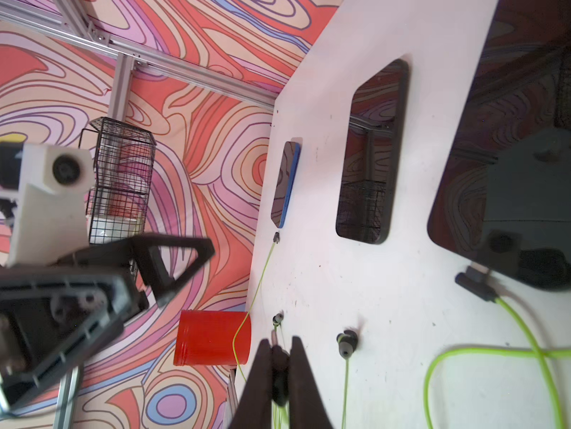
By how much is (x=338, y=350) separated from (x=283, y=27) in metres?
0.519

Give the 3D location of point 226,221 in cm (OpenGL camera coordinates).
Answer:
(-16.7, -1.9, -67.1)

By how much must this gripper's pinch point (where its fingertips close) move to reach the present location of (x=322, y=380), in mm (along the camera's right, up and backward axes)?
(40, -115, -162)

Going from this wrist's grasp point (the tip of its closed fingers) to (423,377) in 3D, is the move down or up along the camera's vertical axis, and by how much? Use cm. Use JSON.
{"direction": "down", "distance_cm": 4.7}

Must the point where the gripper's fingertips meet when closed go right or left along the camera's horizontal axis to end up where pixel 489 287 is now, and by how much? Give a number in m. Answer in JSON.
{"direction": "right", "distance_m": 0.106}

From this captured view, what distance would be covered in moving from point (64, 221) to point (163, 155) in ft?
1.652

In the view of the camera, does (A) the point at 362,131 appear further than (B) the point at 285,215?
No

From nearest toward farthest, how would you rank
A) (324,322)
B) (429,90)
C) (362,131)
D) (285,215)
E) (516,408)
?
1. (516,408)
2. (429,90)
3. (362,131)
4. (324,322)
5. (285,215)

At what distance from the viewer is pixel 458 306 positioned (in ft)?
0.465

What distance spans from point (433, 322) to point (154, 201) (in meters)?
0.642

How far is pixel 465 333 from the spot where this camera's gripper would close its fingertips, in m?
0.110

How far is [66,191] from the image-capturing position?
0.569 ft

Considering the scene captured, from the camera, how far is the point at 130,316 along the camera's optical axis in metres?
0.134

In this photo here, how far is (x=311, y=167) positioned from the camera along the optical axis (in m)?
0.369

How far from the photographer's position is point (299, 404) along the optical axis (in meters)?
0.063

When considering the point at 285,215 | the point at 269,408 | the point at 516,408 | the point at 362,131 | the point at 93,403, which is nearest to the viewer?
the point at 269,408

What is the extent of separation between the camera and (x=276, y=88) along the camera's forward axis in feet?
2.223

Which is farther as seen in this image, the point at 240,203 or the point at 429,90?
the point at 240,203

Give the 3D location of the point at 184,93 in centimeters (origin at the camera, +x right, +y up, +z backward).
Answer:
(-27.2, 30.2, -64.3)

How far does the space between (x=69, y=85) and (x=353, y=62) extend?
2.145ft

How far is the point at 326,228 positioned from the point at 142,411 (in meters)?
0.680

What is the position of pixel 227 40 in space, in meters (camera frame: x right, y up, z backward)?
(-0.129, 0.358, -0.529)

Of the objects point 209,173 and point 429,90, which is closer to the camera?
point 429,90

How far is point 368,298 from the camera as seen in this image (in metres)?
0.211

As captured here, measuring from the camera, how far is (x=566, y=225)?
4.00 inches

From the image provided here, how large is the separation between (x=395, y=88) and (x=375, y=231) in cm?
11.7

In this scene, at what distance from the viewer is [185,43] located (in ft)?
1.828
